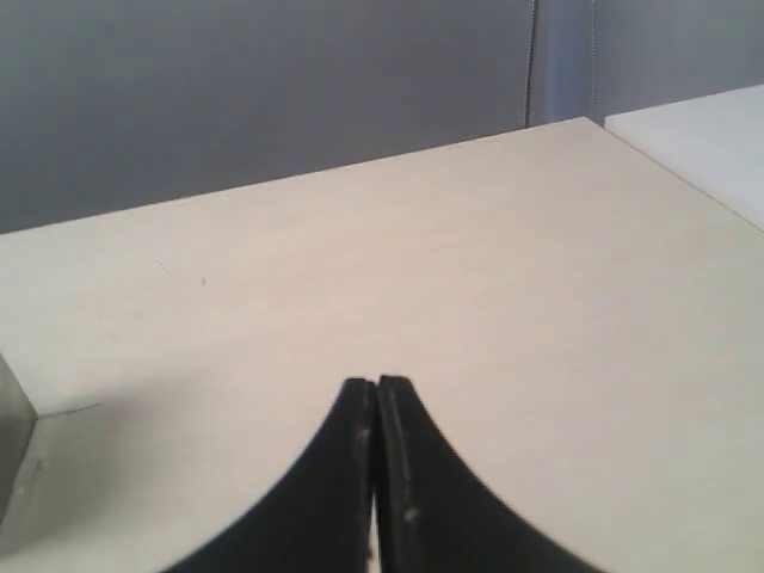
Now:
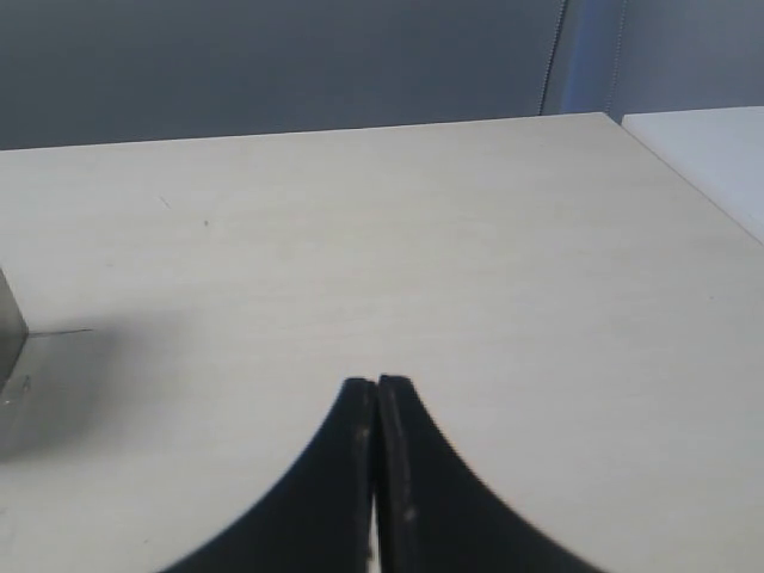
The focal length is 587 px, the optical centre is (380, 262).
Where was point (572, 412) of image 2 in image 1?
[583, 430]
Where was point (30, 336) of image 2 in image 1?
[39, 418]
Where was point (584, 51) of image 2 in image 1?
[560, 59]
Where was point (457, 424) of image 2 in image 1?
[468, 457]
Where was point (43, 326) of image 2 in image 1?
[50, 407]
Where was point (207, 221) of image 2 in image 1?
[203, 279]
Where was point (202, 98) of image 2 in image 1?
[192, 156]
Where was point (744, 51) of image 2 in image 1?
[718, 38]
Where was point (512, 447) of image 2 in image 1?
[526, 474]
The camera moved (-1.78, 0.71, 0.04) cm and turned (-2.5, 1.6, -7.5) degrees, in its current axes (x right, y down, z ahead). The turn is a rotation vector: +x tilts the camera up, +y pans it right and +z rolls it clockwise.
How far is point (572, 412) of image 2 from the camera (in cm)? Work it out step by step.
Match in image 1: (583, 430)
Lens distortion: small
Corrected for the turn = (583, 430) rotated by (2.5, -1.6, 7.5) degrees = (541, 425)
Disparity in x = 541 - 572 = -31 px
Pixels from centre = 541 - 380 = 161 px
Depth = (focal length * move right - pixels from centre * move ahead) / disparity = (587 * (-1.78) - 161 * 0.04) / (-31) = (-1044.86 - 6.44) / (-31) = -1051.3 / (-31) = 33.9 cm
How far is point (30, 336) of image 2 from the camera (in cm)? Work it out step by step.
Match in image 1: (39, 418)
Lens distortion: small
Corrected for the turn = (39, 418) rotated by (2.5, -1.6, 7.5) degrees = (4, 346)
Disparity in x = 4 - 30 = -26 px
Pixels from centre = 4 - 380 = -376 px
Depth = (focal length * move right - pixels from centre * move ahead) / disparity = (587 * (-1.78) - (-376) * 0.04) / (-26) = (-1044.86 - (-15.04)) / (-26) = -1029.82 / (-26) = 39.6 cm
